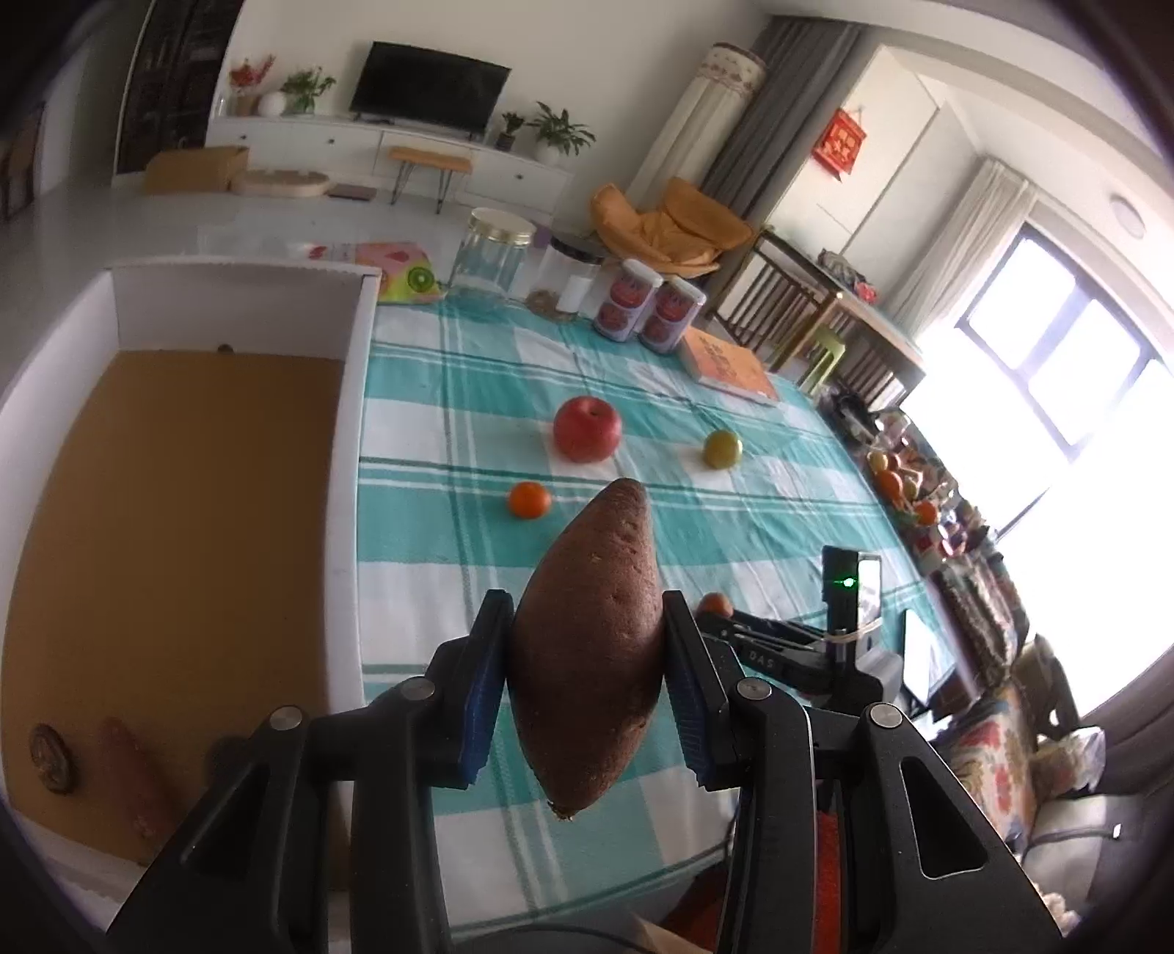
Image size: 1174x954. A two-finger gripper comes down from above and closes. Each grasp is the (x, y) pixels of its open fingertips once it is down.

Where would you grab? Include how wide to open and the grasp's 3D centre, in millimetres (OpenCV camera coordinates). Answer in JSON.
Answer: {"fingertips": [[693, 442], [743, 467]], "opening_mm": 79, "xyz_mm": [174, -39, 557]}

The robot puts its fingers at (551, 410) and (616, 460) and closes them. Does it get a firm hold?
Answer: Yes

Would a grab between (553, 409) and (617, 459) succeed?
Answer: Yes

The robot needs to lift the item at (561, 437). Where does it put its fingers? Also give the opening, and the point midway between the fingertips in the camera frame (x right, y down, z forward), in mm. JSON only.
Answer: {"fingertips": [[546, 412], [621, 459]], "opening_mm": 87, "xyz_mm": [2, -50, 445]}

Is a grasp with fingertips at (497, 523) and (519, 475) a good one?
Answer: No

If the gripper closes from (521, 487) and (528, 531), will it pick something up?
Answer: Yes

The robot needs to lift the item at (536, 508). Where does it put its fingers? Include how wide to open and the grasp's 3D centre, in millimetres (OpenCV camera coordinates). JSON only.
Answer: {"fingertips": [[501, 485], [553, 528]], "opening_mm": 58, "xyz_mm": [-46, 18, 383]}

